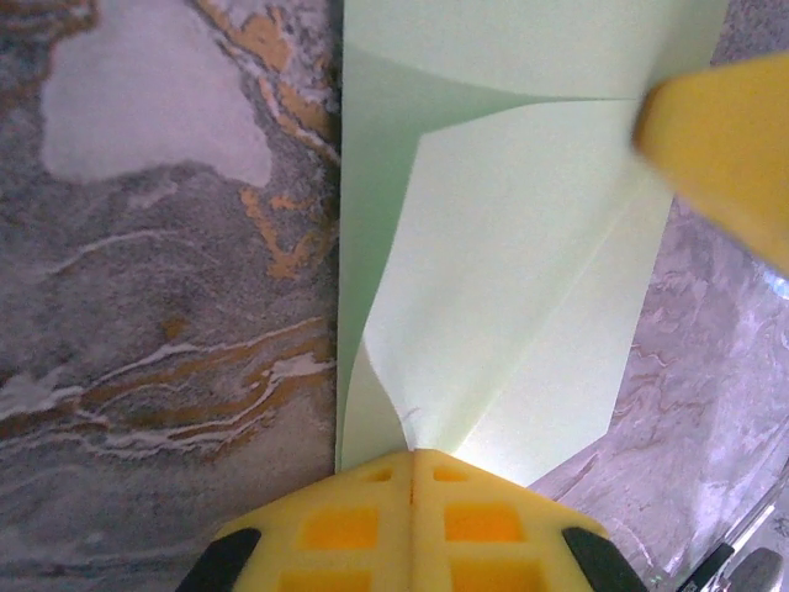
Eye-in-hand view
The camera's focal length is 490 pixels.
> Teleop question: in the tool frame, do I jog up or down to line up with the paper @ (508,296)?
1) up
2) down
1) up
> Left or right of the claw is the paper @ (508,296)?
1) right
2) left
1) right
